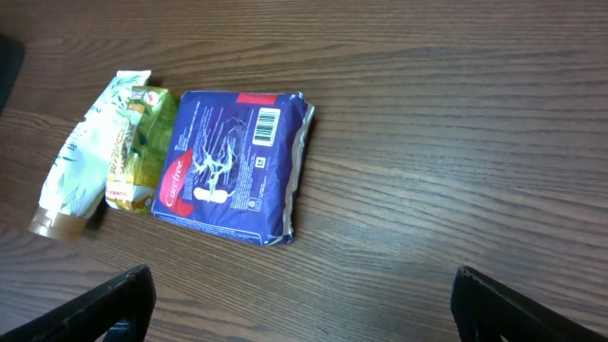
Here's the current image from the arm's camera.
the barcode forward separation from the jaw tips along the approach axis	178 millimeters.
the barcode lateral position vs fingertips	Left by 29 millimeters.
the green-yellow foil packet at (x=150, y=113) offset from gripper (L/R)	Left by 155 millimeters.
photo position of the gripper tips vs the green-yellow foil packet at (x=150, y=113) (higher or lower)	Lower.
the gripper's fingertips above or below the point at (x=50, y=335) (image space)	Above.
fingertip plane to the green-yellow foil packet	235 millimeters.
